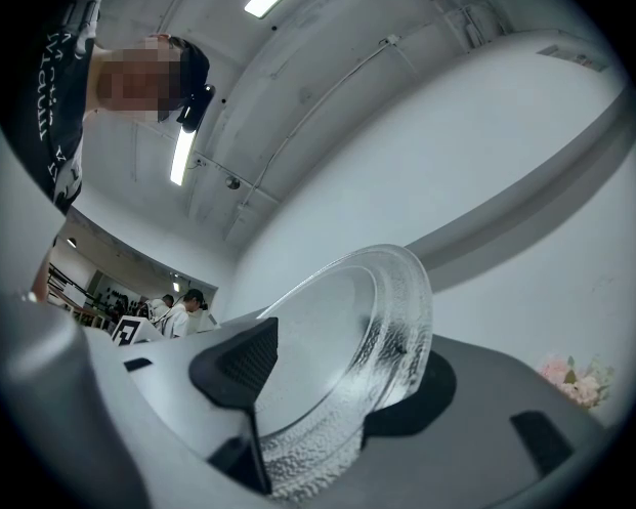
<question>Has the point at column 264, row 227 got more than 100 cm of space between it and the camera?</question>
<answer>yes</answer>
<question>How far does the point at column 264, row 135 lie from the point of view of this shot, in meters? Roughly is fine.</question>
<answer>The depth is 1.67 m.</answer>
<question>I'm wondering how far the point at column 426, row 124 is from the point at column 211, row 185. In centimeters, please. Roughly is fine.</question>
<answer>Around 292 cm.</answer>
